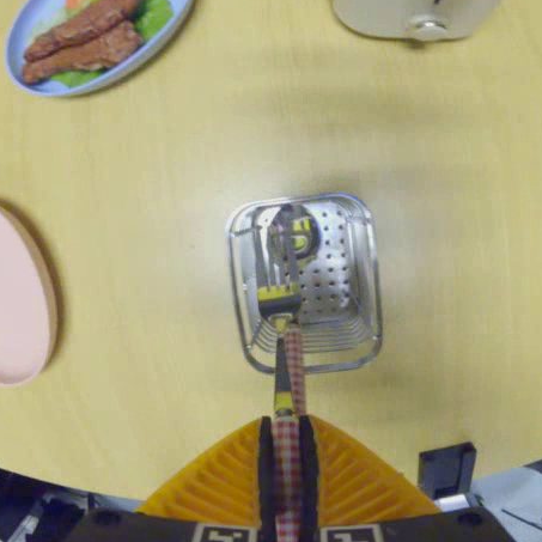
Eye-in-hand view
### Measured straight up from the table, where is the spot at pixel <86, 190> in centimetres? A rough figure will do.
Approximately 0 cm

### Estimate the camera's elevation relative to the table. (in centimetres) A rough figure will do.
Approximately 29 cm

